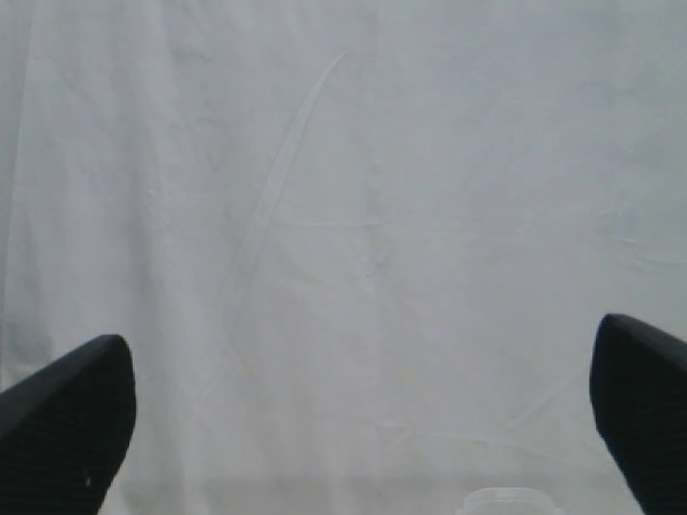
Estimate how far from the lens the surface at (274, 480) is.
~778 millimetres
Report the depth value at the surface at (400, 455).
~739 millimetres
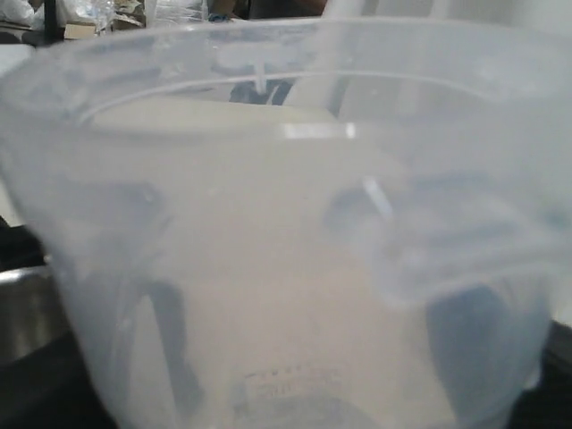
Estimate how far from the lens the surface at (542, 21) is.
~385 millimetres
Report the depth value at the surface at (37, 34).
~2965 millimetres
